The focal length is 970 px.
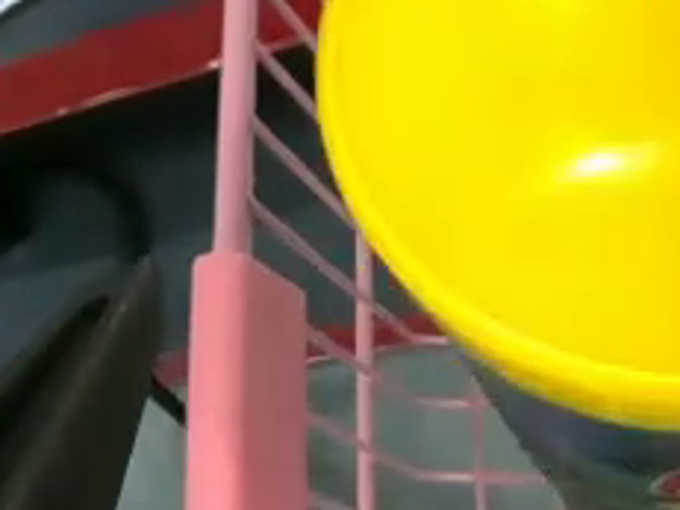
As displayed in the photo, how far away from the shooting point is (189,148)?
3.257 ft

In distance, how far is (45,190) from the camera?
107.9cm

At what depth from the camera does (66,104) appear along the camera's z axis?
60.7 cm

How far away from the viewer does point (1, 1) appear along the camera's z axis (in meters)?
0.59

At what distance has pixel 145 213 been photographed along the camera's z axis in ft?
3.28

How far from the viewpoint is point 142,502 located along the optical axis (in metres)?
1.05

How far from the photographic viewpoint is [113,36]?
0.56 meters
